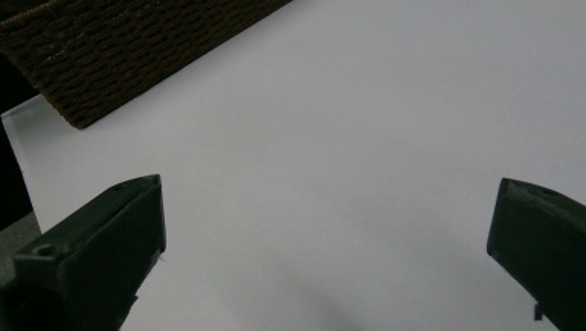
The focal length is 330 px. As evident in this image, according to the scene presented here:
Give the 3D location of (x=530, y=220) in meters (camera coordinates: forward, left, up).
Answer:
(0.076, -0.055, -0.013)

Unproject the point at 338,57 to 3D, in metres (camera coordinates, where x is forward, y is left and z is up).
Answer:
(0.346, -0.047, 0.114)

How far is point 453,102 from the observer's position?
25.2 cm

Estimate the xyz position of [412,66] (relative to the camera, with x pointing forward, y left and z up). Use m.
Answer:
(0.300, -0.109, 0.090)

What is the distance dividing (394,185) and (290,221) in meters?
0.071

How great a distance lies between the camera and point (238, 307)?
18.6cm

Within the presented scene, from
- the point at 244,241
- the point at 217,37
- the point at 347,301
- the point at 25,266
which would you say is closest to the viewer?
the point at 25,266

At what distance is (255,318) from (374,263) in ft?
0.233

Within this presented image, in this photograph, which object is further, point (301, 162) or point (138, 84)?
point (138, 84)

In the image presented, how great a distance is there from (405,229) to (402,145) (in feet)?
0.228

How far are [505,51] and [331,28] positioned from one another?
192 mm

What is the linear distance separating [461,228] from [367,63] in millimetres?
196

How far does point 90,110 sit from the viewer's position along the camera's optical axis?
377mm

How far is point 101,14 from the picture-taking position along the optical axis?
13.63 inches

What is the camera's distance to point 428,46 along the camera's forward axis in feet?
1.036

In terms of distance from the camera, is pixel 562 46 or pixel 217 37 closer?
pixel 562 46

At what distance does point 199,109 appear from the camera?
348mm

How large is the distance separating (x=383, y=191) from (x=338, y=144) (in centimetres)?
5.8

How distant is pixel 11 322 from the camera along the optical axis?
0.047 metres

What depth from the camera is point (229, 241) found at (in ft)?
0.720

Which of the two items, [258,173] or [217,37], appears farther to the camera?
[217,37]

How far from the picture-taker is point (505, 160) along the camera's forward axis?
0.204m

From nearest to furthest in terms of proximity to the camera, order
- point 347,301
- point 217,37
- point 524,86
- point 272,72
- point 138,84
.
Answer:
1. point 347,301
2. point 524,86
3. point 272,72
4. point 138,84
5. point 217,37
